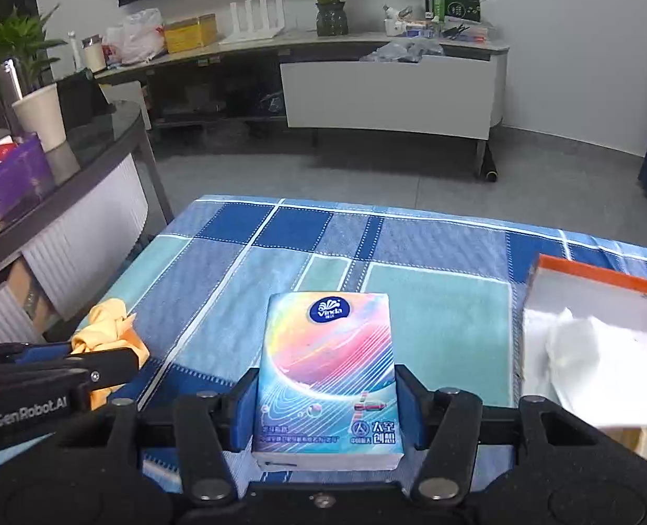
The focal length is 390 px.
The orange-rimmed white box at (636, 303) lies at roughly 8.2 inches from the camera.
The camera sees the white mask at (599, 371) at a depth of 5.9 inches.
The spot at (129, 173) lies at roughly 24.5 inches from the camera.
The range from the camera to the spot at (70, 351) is 6.5 inches.
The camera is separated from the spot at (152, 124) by 52.7 inches.
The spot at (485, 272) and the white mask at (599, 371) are 5.7 inches apart.
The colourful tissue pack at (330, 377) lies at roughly 4.8 inches from the camera.
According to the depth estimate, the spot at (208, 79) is 49.2 inches from the camera.
